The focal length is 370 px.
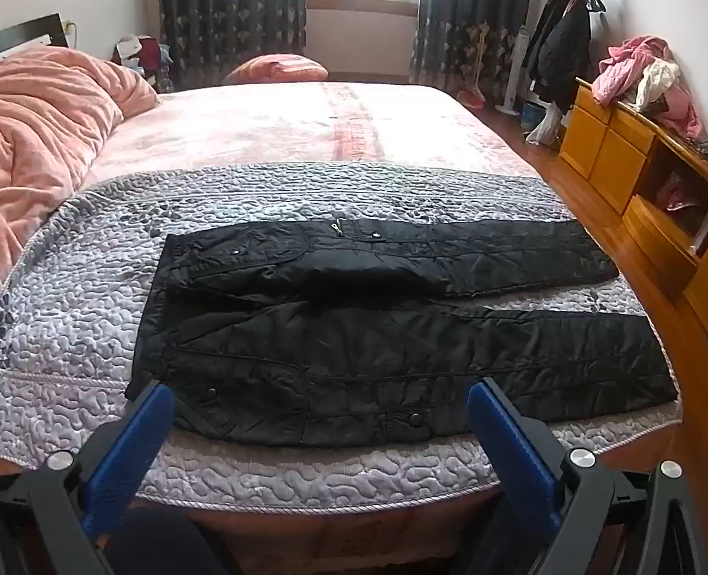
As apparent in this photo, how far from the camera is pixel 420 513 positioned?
402 mm

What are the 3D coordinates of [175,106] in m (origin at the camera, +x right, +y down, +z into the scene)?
(-0.720, -0.745, 1.242)

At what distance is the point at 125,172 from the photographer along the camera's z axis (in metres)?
0.842

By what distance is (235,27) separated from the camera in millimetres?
2437

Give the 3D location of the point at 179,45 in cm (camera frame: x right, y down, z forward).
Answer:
(-148.3, -212.2, 242.1)

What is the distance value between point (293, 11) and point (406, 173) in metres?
2.597

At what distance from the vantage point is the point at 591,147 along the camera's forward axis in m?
1.909

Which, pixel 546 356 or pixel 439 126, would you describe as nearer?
pixel 546 356

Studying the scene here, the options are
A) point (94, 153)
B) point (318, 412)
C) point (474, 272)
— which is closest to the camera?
point (318, 412)

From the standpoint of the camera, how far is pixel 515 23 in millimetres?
2618

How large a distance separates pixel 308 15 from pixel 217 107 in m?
2.091

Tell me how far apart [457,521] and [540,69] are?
2775 millimetres

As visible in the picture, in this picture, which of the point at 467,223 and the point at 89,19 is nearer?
the point at 467,223

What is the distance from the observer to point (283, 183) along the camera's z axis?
81.7 centimetres

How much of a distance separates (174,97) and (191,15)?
1807 mm

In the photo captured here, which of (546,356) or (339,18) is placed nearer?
(546,356)

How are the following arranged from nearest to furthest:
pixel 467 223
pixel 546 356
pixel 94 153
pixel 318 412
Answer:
pixel 318 412 < pixel 546 356 < pixel 467 223 < pixel 94 153

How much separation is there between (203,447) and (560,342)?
22.32 inches

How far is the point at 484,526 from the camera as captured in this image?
398mm

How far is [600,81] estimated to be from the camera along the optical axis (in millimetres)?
1644

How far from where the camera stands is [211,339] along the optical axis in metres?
0.484

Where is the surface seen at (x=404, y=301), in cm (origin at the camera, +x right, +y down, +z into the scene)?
(8.0, 2.2, 57.5)

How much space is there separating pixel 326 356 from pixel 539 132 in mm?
2889
